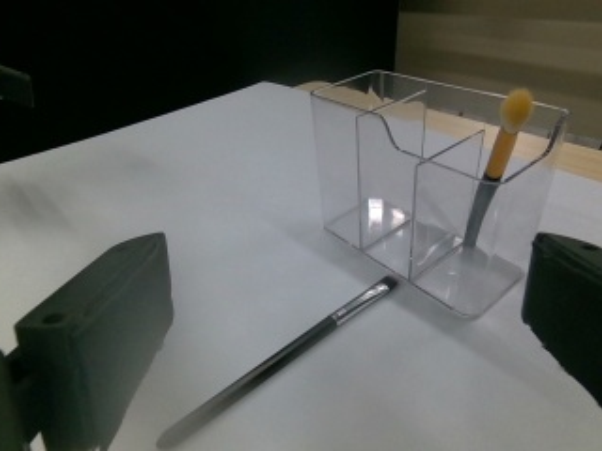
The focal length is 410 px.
Let me know the depth of the orange-handled brush @ (497,170). (in centimeters) Reply in plain English.
Measured from the camera, the orange-handled brush @ (497,170) is 16.2 centimetres away.
What's the camera's distance to point (367,279)? (in centimeters) Reply in plain English.
The camera sees point (367,279) at a depth of 25.2 centimetres.
Could you estimate how far point (61,128) is from the camera? (in centimeters) Reply in plain English.
Point (61,128) lies at roughly 91.3 centimetres from the camera.
Which is further into the scene, point (301,200) or point (266,412)? Reply in plain English.
Between point (301,200) and point (266,412), the one lying at greater depth is point (301,200).
Has point (426,136) got more than 64 centimetres of space between it and the camera?
No.
What's the depth to point (57,162)? (in centimeters) Reply in plain English.
The estimated depth of point (57,162) from the camera is 45.1 centimetres.
